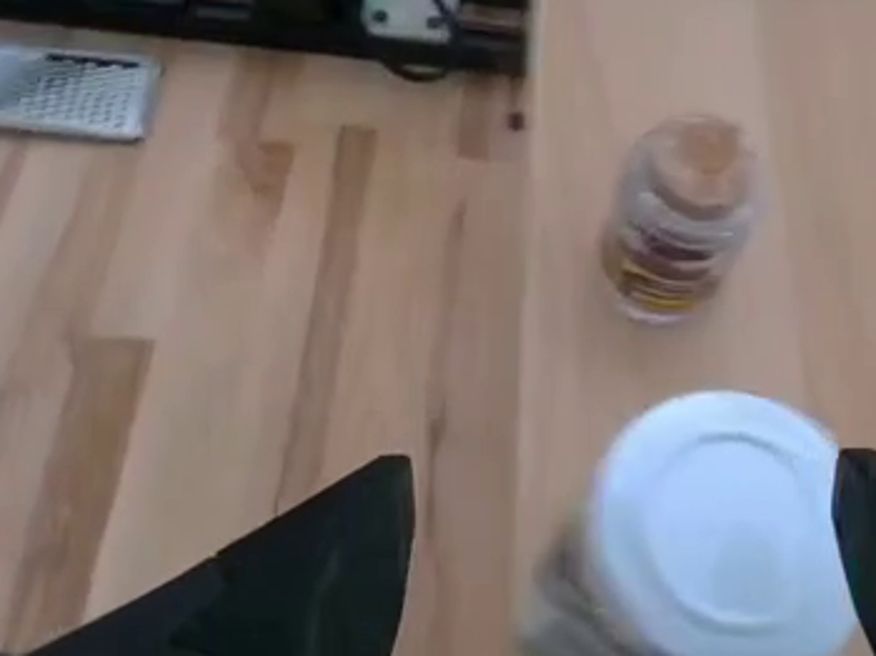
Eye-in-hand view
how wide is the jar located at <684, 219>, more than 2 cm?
Yes

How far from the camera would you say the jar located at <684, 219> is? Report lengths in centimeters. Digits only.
21.6

